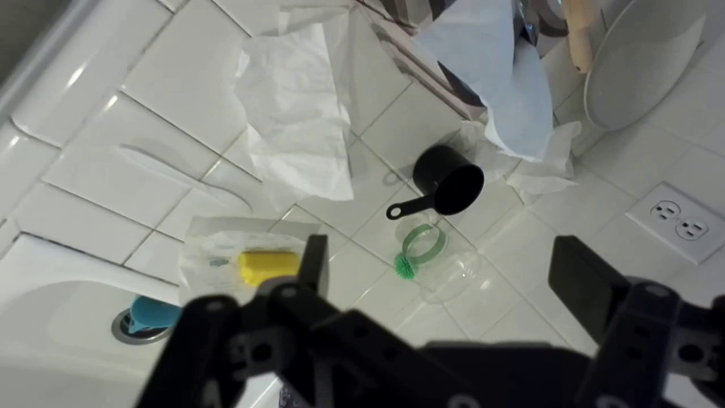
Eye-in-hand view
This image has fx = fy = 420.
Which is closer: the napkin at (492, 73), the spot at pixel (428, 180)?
the napkin at (492, 73)
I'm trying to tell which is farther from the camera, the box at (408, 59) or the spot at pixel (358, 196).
the spot at pixel (358, 196)
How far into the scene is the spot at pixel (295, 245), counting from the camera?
around 20.7 in
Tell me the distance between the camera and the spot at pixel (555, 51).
around 21.7 in
